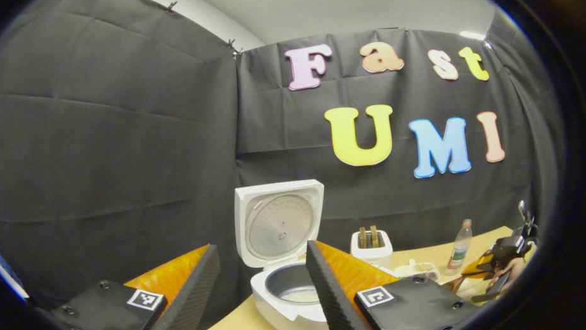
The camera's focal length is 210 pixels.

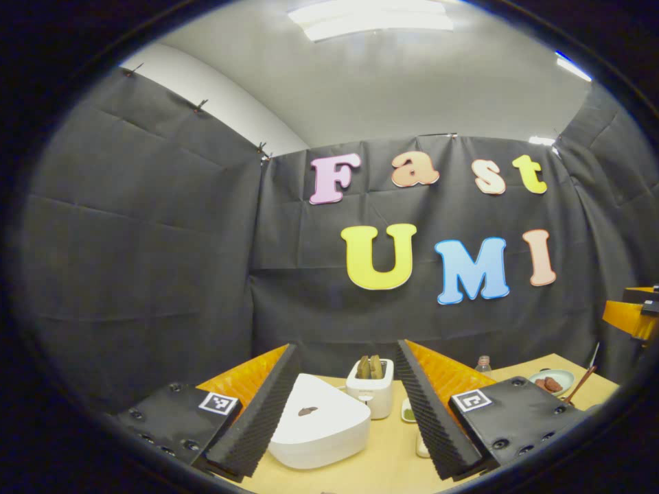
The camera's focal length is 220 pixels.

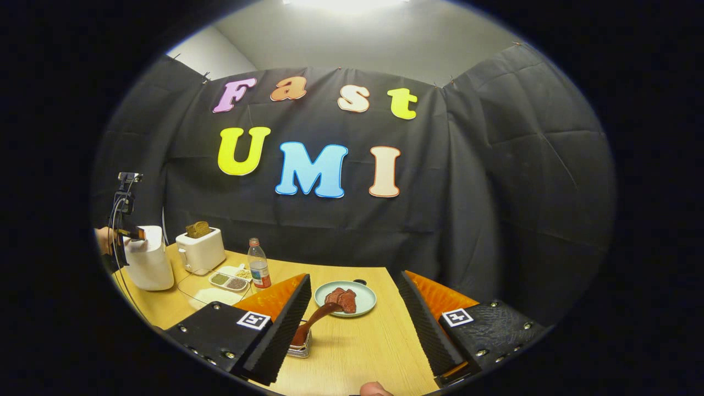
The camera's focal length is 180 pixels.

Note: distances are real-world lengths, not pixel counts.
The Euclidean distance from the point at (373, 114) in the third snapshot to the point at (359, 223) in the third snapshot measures 656 millimetres.
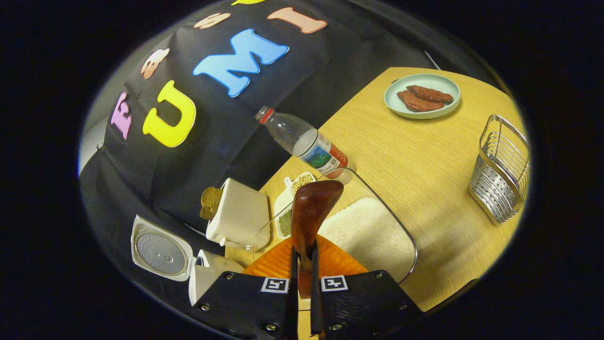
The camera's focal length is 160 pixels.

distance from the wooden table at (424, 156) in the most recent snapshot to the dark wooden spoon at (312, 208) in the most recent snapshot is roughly 230 millimetres
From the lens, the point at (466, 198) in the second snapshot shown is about 764 millimetres away.
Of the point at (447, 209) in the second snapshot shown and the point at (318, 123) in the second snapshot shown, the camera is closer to the point at (447, 209) in the second snapshot shown.
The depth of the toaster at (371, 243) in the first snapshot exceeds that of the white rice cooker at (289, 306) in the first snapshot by 271 millimetres.
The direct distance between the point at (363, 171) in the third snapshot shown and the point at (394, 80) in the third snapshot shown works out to 746 millimetres.
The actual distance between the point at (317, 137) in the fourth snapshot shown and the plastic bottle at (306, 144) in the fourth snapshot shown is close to 22 millimetres.
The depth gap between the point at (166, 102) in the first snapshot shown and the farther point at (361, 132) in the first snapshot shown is 260 millimetres.
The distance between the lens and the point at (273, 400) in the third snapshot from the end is 84 millimetres.
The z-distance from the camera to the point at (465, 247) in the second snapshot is 731 millimetres.
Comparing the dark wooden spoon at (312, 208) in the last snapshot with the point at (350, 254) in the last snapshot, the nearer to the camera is the dark wooden spoon at (312, 208) in the last snapshot.
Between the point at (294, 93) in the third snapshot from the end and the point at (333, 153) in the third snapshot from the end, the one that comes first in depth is the point at (333, 153) in the third snapshot from the end.
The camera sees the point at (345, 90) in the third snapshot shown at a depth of 832 millimetres.
